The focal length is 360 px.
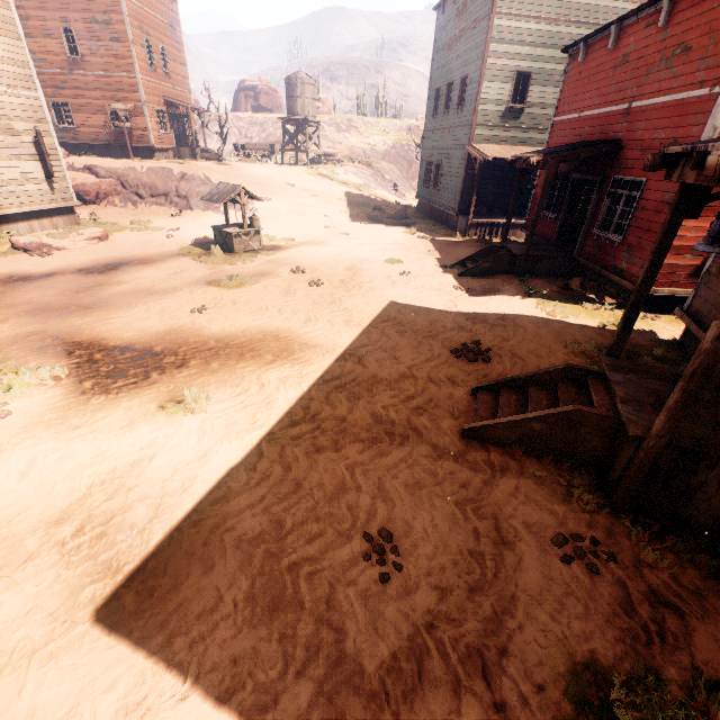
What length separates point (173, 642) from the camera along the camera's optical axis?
2949mm

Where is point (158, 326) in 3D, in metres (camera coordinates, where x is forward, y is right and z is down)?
(7.93, -4.45, -0.73)

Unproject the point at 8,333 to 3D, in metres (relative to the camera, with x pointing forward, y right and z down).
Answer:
(7.41, -7.23, -0.54)

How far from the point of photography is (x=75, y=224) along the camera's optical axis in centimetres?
1703

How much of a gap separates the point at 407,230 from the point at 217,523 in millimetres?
19094

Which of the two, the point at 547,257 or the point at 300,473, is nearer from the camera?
the point at 300,473

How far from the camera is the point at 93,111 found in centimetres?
2530

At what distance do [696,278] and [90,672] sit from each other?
12.7m

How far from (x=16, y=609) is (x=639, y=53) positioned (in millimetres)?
15809

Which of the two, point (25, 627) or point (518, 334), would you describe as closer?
point (25, 627)

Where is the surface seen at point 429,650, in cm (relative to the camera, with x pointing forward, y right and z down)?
(298, 57, 241)

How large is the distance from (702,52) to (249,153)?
101 ft

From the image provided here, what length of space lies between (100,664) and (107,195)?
2589 cm

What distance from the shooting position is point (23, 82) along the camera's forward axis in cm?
1406

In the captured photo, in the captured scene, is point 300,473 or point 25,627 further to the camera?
point 300,473

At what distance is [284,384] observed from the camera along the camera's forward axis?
626cm

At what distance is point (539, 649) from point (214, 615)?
9.12 ft

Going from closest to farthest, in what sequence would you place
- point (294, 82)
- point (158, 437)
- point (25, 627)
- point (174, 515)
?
point (25, 627), point (174, 515), point (158, 437), point (294, 82)

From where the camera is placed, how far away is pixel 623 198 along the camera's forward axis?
9.76 m

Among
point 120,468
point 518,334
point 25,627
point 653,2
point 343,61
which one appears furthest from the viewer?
point 343,61

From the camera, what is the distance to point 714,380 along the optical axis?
503 centimetres

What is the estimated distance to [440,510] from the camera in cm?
416

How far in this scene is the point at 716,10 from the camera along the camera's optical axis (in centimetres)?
733
